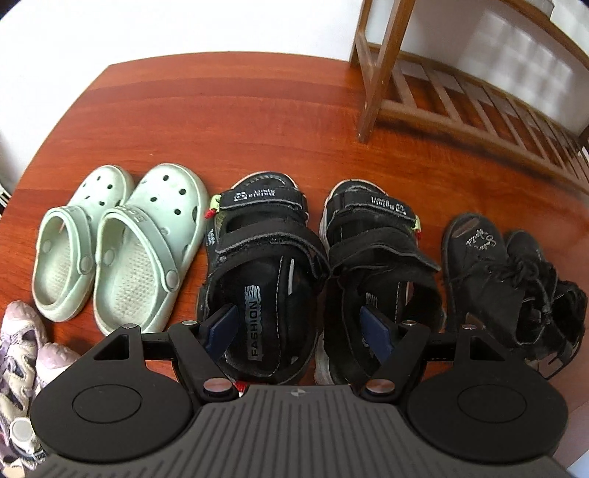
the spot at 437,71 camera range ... 39.0cm
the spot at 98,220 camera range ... 19.9cm
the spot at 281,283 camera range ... 14.5cm
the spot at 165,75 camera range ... 37.3cm
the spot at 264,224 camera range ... 15.8cm
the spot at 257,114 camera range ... 33.1cm
